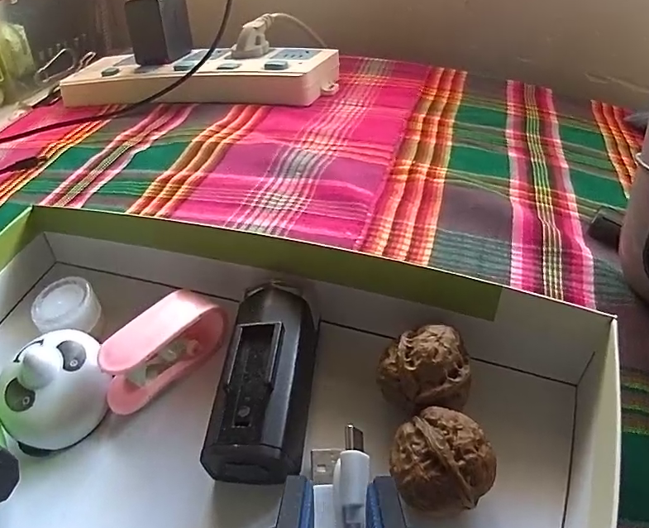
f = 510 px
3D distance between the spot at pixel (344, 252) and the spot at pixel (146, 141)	23.0 centimeters
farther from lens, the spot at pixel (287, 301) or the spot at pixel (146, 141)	the spot at pixel (146, 141)
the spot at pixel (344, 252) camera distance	16.5 centimeters
